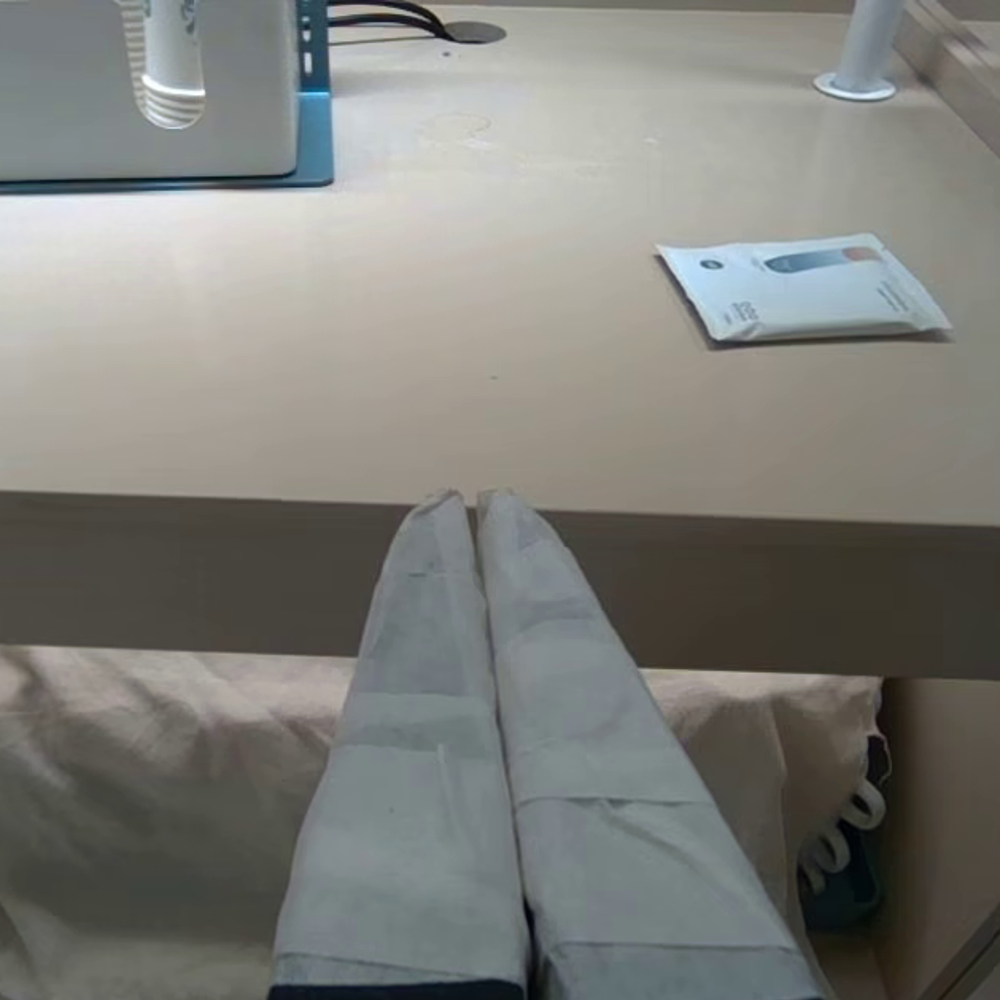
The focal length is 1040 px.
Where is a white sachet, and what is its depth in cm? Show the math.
Location: (824, 288)
Opposite edges: (686, 292), (918, 282)
Size in pixels = √((918 - 686)² + (292 - 282)²) = 232 px
Physical size ≈ 12.0 cm
Depth = focal length × physical size / size in pixels = 1040 × 12.0 / 232 = 53.8 cm
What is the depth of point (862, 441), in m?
0.45
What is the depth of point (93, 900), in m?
0.80
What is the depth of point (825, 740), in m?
0.72
